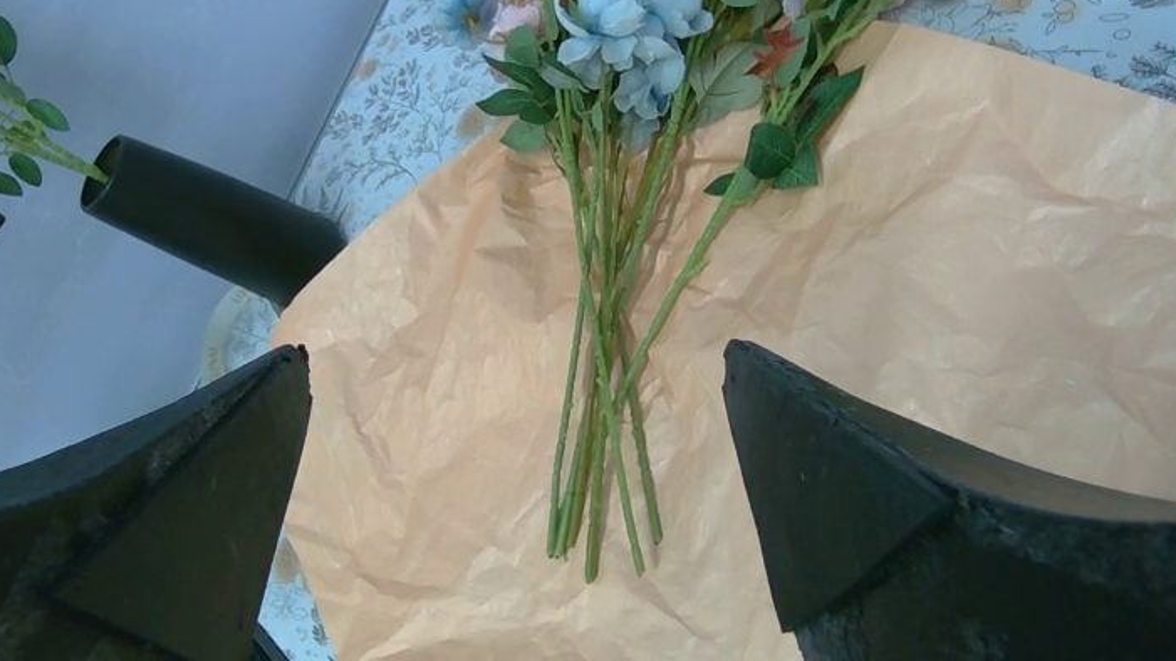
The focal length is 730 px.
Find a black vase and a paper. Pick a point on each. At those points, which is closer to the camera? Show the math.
Black vase: pixel (244, 234), depth: about 63.5 cm
Paper: pixel (985, 279), depth: about 31.8 cm
Compare the depths: 31.8 < 63.5
Closer: paper
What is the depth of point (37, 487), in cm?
7.5
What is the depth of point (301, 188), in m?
0.811
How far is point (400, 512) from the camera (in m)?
0.519
